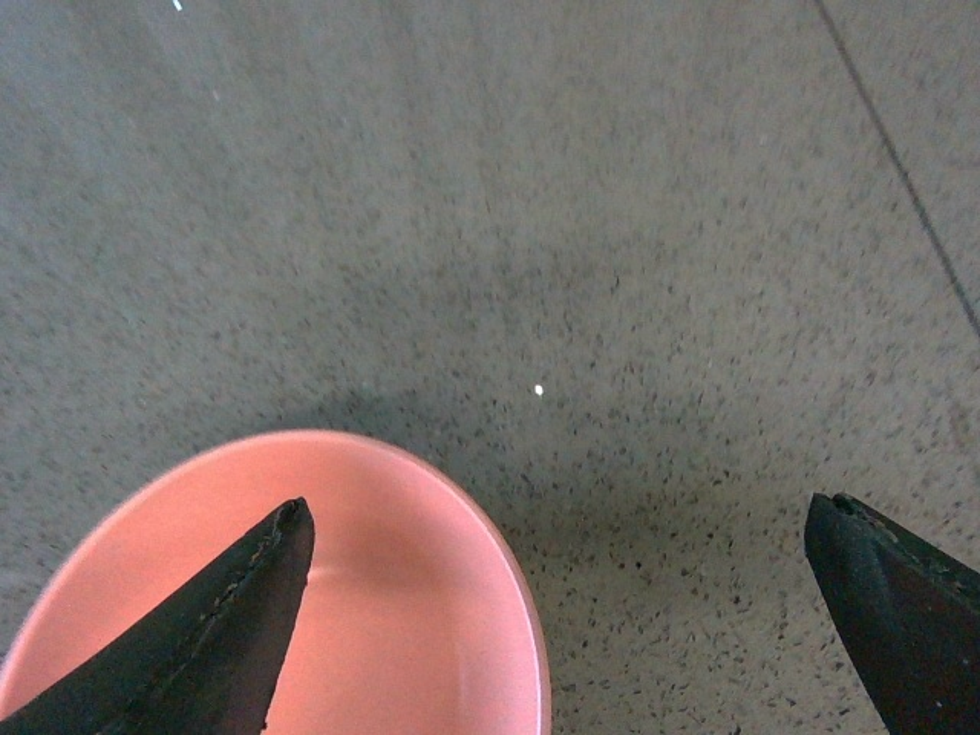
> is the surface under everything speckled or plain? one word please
speckled
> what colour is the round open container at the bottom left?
pinkish orange
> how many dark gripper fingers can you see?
there are two gripper fingers in view.
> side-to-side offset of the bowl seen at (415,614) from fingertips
Just about 3.3 centimetres left.
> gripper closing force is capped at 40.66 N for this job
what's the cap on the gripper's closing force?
40.66 N
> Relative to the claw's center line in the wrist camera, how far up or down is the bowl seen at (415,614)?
You need 9.9 centimetres down.
